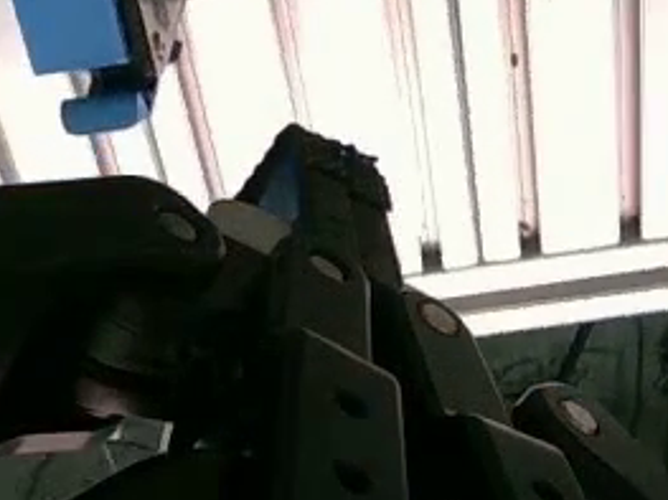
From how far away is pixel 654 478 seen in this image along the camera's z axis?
115 mm

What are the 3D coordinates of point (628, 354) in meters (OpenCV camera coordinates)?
(0.429, 0.153, 1.513)

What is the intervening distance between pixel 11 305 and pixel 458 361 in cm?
5.5

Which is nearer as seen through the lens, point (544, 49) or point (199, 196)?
point (544, 49)

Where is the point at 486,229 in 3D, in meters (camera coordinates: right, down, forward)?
(0.061, -0.008, 0.414)

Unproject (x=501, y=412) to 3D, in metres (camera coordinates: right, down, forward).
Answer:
(0.019, 0.019, 0.117)

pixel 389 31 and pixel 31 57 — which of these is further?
pixel 389 31

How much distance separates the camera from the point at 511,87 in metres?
0.387

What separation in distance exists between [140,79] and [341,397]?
0.420 ft

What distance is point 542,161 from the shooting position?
1.309 ft

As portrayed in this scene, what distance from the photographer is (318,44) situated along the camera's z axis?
0.370 metres

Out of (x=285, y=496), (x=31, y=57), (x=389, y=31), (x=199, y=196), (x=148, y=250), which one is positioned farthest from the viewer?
(x=199, y=196)

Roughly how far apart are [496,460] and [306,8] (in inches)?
11.28

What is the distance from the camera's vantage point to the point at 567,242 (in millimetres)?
419

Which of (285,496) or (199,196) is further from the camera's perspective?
(199,196)

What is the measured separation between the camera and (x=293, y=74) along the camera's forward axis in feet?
1.236

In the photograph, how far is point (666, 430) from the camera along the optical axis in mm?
1593

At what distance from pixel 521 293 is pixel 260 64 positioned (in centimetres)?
14.9

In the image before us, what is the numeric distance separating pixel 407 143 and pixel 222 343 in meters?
0.290

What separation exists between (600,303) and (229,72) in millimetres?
184

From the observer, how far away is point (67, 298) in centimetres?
9.9

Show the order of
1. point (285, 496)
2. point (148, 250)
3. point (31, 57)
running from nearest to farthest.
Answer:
1. point (285, 496)
2. point (148, 250)
3. point (31, 57)

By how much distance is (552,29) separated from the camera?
0.371 metres
